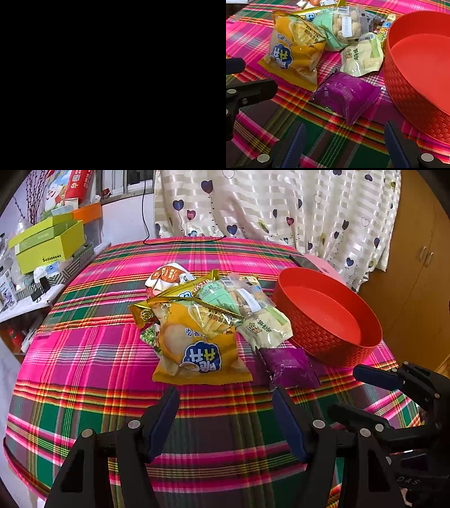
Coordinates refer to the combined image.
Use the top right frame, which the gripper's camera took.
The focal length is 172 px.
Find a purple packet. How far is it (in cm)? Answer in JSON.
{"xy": [346, 96], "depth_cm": 17.0}
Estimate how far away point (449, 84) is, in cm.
20.3
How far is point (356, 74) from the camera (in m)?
0.21
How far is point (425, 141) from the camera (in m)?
0.16
